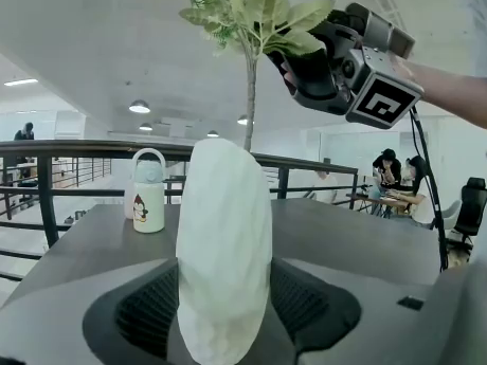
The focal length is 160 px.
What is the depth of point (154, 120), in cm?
567.6
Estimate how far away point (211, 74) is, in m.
3.810
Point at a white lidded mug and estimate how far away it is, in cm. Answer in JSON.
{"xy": [148, 204], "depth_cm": 37.2}
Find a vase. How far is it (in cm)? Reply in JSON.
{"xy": [222, 258], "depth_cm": 8.5}
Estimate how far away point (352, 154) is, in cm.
448.9
